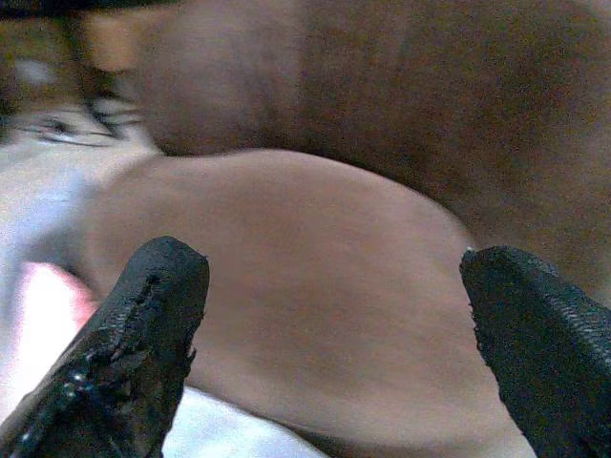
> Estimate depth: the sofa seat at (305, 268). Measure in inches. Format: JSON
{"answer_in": 19.0}
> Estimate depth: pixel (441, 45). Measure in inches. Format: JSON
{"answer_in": 24.7}
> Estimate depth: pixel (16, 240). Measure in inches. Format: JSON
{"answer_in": 22.4}
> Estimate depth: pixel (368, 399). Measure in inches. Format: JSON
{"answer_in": 15.0}
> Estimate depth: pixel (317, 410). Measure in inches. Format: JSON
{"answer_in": 14.7}
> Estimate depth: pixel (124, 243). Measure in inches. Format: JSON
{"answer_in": 20.7}
